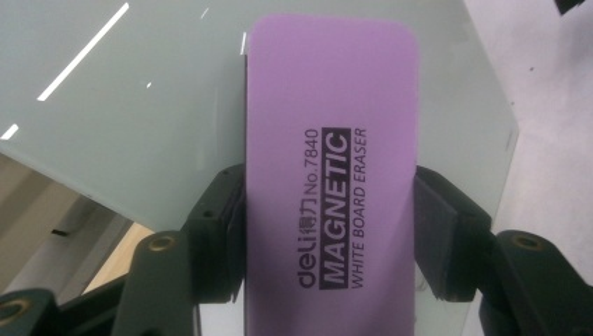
how far away is the whiteboard seen at (x=139, y=140) from the camera in this shot
Answer in centimeters. Round it. Digits only.
Answer: 9
Checking: how far is pixel (x=368, y=42) from the eraser seen at (x=329, y=174)? Answer in centimeters. Round it. Digits only.
Answer: 4
how far away is the whiteboard seen at (x=139, y=140) from pixel (x=381, y=242)
Answer in centimeters. Round it. Digits only.
Answer: 8
For this image, determine the depth of pixel (x=113, y=289). Answer in centimeters. Round it. Digits only.
Answer: 6
I need to know which of pixel (x=508, y=86) and the eraser seen at (x=329, y=174) is farther from the camera.
Answer: pixel (x=508, y=86)
Taking pixel (x=368, y=42) as the closer one, how much farther is pixel (x=102, y=224)? Answer in centimeters. Round it. Digits only.
Answer: 150
Depth to pixel (x=451, y=13), please. Answer in centimeters. Round it. Digits only.
Answer: 19
Checking: how far is pixel (x=102, y=224) from pixel (x=508, y=86)? Answer in centimeters. Round it. Digits only.
Answer: 182
